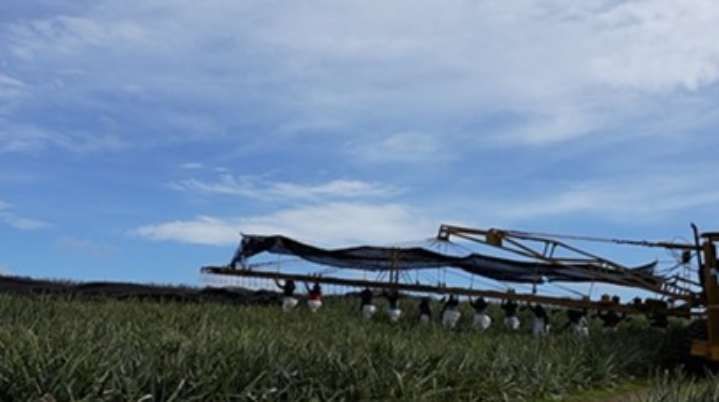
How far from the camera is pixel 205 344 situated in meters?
9.35

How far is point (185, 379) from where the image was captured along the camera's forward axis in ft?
27.0

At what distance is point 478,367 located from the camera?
1169 centimetres

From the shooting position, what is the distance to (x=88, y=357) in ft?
25.8

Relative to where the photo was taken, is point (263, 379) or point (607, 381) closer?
point (263, 379)

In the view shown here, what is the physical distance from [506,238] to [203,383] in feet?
40.2

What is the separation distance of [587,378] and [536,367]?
5.18 feet

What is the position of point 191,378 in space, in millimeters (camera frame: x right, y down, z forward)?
(-1420, 1501, 8301)

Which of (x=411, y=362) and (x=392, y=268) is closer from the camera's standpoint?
(x=411, y=362)

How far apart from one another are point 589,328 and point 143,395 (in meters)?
12.6

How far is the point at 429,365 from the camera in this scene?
1101 centimetres

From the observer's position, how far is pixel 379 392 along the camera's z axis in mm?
9532

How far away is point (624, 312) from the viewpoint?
59.8ft

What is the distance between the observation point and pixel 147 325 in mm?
11705

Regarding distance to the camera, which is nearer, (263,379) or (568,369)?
(263,379)

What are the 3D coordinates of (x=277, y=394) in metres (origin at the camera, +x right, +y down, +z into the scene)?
(-0.72, 1.70, 8.58)

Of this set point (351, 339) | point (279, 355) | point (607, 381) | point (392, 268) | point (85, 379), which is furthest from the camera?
point (392, 268)

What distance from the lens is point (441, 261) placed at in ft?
62.3

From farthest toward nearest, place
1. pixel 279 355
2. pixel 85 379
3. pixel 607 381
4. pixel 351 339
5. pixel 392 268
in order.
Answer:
pixel 392 268
pixel 607 381
pixel 351 339
pixel 279 355
pixel 85 379

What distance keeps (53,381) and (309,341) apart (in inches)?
147

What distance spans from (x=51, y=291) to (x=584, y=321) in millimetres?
9509

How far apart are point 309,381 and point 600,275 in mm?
11236

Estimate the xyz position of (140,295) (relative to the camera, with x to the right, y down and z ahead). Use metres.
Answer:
(-3.92, 1.70, 17.75)
